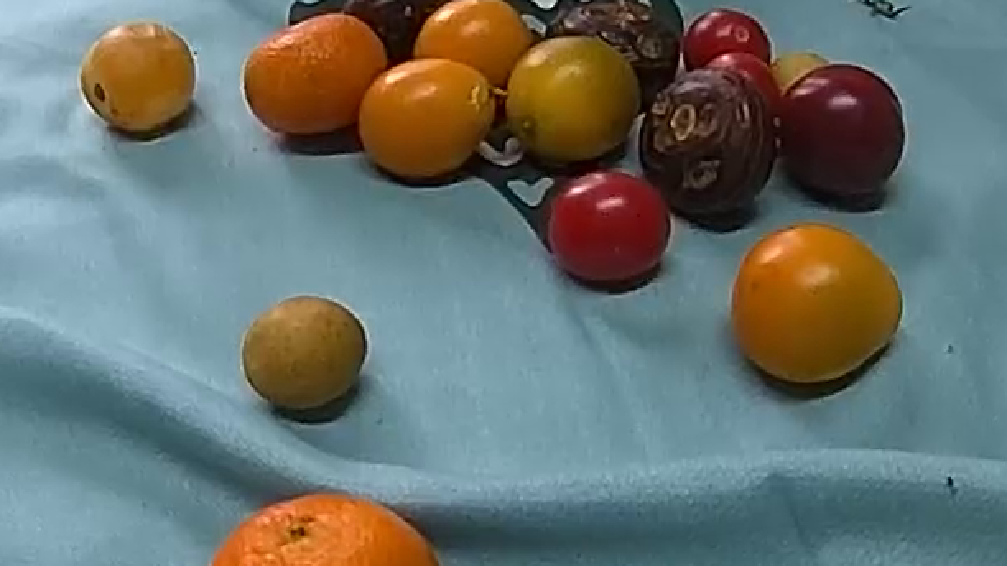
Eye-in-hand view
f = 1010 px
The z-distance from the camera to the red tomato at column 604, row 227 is 25.1 cm.
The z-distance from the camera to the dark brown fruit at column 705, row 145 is 26.5 cm.
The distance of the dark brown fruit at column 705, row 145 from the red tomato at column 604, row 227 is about 4.2 cm.
